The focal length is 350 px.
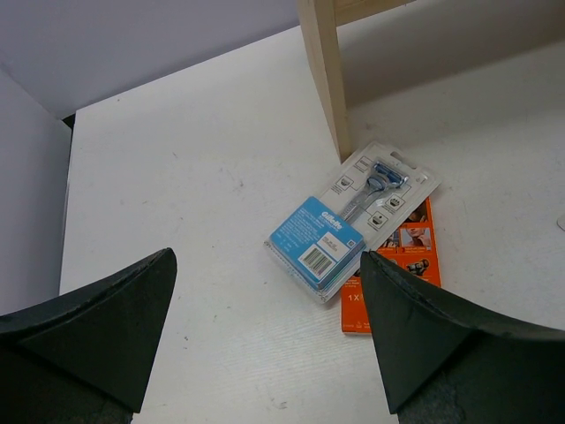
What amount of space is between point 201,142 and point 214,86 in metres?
0.117

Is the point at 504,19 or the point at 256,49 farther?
the point at 256,49

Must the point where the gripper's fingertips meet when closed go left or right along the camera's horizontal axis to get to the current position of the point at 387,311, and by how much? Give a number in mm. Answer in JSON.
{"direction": "right", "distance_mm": 40}

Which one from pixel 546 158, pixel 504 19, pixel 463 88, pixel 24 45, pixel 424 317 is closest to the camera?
pixel 424 317

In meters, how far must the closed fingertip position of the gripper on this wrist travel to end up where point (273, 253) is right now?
0.279

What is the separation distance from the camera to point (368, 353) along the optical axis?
35.2 cm

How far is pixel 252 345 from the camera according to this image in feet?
1.260

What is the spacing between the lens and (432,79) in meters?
0.480

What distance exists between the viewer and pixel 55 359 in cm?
7.1

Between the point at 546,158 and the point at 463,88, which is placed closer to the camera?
the point at 546,158

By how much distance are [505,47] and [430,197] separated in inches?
10.15

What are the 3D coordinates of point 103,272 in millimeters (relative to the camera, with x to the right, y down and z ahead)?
(-245, 78, 477)

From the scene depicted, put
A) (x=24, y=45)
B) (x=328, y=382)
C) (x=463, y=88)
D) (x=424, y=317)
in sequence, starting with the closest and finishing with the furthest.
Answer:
1. (x=424, y=317)
2. (x=328, y=382)
3. (x=463, y=88)
4. (x=24, y=45)

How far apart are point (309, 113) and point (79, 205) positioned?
0.387 metres

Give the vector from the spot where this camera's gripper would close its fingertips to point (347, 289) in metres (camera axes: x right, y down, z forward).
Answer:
(0.074, 0.059, 0.211)

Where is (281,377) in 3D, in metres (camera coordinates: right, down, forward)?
(0.001, 0.169, 0.363)

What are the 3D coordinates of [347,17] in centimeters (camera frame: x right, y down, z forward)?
(5.4, -16.0, 27.7)

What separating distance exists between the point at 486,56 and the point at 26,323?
1.895 feet

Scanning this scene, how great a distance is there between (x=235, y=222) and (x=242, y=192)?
4.5 centimetres

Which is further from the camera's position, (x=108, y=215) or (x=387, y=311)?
(x=108, y=215)

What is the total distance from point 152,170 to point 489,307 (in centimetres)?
47.9

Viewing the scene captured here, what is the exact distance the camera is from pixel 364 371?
0.346 m

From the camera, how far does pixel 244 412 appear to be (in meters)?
0.357

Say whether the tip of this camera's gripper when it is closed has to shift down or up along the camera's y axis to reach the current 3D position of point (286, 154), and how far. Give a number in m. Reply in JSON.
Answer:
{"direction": "up", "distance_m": 0.103}

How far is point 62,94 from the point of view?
0.616 m

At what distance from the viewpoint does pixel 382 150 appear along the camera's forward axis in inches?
16.61

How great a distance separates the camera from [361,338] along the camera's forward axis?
1.179 feet
